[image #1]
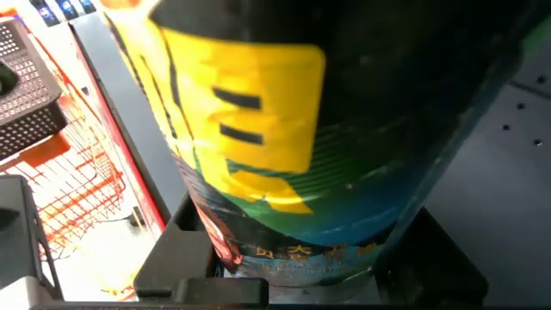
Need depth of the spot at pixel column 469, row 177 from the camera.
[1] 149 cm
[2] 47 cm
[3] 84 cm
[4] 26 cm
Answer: [4] 26 cm
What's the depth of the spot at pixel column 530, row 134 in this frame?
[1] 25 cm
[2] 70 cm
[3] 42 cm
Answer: [1] 25 cm
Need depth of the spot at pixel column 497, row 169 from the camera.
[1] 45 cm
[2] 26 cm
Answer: [2] 26 cm
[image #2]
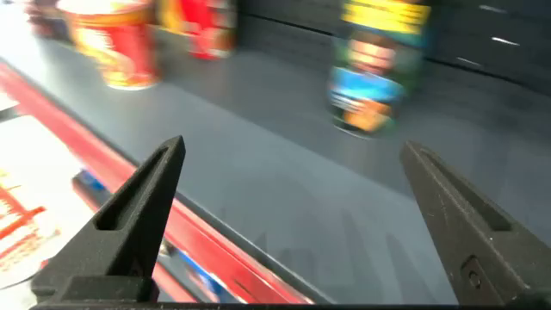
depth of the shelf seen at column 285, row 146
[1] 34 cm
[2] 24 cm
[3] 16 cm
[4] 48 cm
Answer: [1] 34 cm
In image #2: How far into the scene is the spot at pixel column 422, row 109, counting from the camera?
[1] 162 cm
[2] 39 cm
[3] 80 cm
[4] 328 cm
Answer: [2] 39 cm
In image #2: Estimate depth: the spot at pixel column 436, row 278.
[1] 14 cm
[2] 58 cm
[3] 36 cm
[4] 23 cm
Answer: [4] 23 cm
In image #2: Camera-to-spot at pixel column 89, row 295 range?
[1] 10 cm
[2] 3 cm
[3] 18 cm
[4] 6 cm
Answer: [4] 6 cm
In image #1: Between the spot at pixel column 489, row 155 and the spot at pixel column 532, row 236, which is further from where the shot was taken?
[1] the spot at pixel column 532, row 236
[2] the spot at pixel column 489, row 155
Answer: [2] the spot at pixel column 489, row 155
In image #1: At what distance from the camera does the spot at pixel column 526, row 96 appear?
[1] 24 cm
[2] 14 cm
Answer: [1] 24 cm
